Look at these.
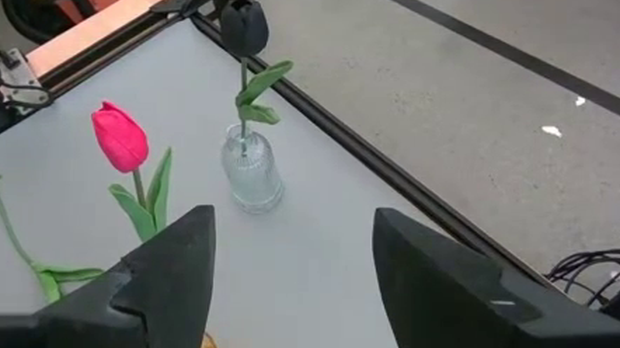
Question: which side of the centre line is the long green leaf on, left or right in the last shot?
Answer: Left

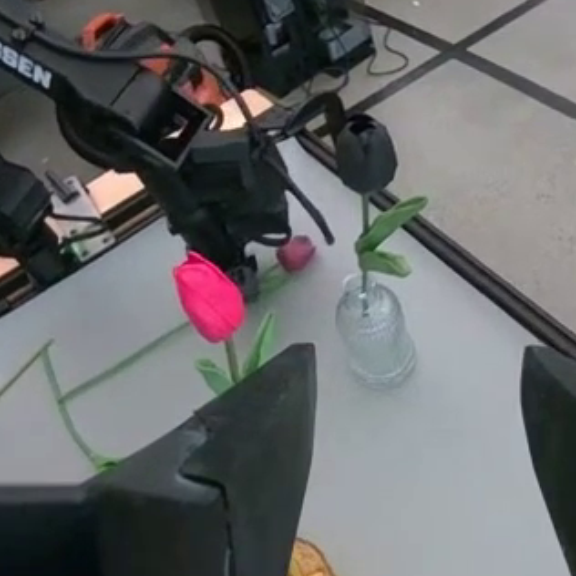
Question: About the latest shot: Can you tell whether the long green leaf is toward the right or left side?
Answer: Right

